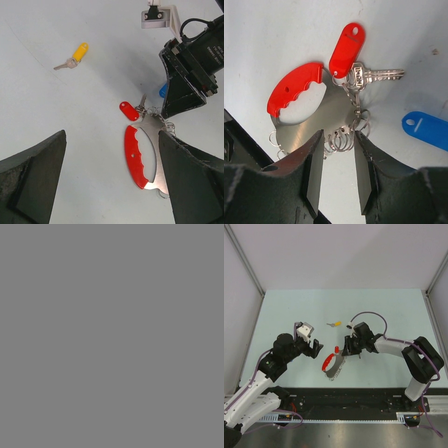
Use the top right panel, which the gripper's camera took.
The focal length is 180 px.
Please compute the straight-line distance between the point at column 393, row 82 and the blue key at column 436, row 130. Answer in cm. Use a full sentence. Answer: The actual distance between the point at column 393, row 82 and the blue key at column 436, row 130 is close to 4.8 cm.
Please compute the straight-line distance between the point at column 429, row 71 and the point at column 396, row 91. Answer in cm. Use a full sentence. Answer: The actual distance between the point at column 429, row 71 and the point at column 396, row 91 is close to 2.8 cm.
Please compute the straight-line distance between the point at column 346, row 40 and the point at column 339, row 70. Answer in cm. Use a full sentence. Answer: The actual distance between the point at column 346, row 40 and the point at column 339, row 70 is close to 2.6 cm.
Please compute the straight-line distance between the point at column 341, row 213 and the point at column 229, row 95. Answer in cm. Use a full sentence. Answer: The actual distance between the point at column 341, row 213 and the point at column 229, row 95 is close to 26.2 cm.
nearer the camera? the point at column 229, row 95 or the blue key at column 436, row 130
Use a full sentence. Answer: From the camera's viewpoint, the closer of the point at column 229, row 95 and the blue key at column 436, row 130 is the blue key at column 436, row 130.
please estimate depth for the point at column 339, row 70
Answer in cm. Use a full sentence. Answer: From the lens, the point at column 339, row 70 is about 16.4 cm away.
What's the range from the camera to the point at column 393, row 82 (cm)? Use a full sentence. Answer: From the lens, the point at column 393, row 82 is about 14.4 cm away.
